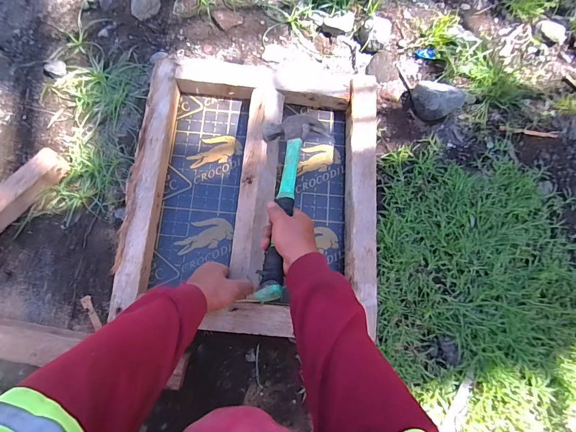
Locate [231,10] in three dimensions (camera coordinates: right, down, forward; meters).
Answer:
(-0.133, -0.477, 0.798)

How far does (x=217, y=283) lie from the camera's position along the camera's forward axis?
487mm

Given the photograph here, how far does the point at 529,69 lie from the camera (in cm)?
85.5

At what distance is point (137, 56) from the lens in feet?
2.495

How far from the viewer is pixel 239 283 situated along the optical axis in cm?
51.7

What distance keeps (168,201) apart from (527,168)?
75.8 centimetres

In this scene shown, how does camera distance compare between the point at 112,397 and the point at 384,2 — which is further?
the point at 384,2

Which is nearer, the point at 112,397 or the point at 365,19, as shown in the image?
the point at 112,397

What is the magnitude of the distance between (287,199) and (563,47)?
86.5 cm

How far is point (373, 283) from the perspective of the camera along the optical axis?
1.996 feet

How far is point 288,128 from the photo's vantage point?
1.917 ft

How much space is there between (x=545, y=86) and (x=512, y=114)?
11.4 centimetres

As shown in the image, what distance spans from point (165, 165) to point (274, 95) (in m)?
0.244

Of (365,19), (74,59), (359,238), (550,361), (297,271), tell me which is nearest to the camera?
(297,271)

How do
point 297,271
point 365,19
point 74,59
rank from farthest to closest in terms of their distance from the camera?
point 365,19 → point 74,59 → point 297,271

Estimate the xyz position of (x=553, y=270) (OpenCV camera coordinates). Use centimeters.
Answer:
(52.1, 10.7, 72.3)

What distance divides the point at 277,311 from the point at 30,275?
477 millimetres

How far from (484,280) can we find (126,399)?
655mm

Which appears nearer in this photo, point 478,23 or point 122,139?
point 122,139

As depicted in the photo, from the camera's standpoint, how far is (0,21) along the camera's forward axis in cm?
75.3

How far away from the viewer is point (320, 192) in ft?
2.231

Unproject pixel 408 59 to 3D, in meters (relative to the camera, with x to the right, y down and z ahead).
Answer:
(0.280, -0.367, 0.838)

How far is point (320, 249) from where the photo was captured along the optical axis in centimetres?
65.5
